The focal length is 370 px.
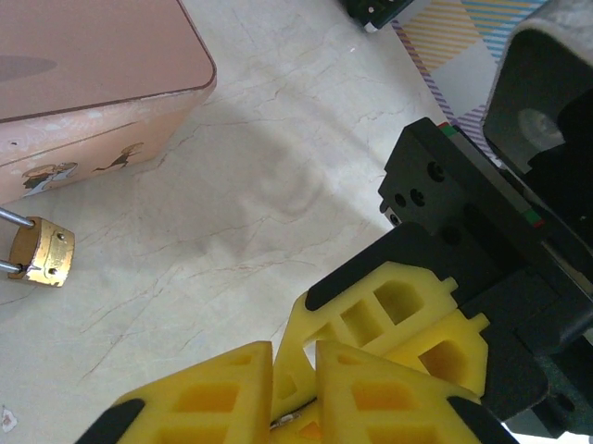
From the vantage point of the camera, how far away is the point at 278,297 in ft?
0.887

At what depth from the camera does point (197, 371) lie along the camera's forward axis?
0.073 m

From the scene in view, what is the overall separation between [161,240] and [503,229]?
192 millimetres

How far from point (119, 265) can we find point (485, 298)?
19.0cm

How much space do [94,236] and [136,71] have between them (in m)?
0.100

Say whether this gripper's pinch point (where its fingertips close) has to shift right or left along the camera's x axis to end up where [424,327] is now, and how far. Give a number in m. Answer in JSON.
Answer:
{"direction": "right", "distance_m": 0.033}

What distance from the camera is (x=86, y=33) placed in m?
0.145

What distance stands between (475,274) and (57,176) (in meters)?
0.193

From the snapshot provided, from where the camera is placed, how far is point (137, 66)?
155 mm

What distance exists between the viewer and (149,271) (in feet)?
0.719

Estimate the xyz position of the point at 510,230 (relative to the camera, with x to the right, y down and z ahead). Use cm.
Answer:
(5.9, 0.2, 9.6)

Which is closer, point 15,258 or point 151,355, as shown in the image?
point 15,258

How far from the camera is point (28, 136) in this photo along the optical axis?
130 mm

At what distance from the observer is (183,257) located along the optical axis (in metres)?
0.235

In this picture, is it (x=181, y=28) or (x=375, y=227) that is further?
(x=375, y=227)

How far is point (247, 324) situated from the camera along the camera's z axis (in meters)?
0.248

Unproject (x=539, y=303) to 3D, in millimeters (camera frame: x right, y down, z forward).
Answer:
(61, 20, 88)

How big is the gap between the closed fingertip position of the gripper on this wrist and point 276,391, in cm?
1.2

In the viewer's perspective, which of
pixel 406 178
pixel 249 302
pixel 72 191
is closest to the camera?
pixel 406 178

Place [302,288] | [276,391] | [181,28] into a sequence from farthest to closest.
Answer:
[302,288] > [181,28] > [276,391]

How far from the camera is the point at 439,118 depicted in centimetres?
53.8

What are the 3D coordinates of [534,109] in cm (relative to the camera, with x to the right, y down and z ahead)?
(4.1, -1.9, 6.1)

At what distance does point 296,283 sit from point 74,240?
15.5 cm

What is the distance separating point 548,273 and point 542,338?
17 mm

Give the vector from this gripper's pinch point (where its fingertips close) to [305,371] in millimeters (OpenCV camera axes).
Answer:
(3, 4, 3)

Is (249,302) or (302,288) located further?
(302,288)

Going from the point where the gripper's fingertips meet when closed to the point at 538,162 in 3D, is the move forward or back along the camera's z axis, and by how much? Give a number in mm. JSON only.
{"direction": "back", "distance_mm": 22}
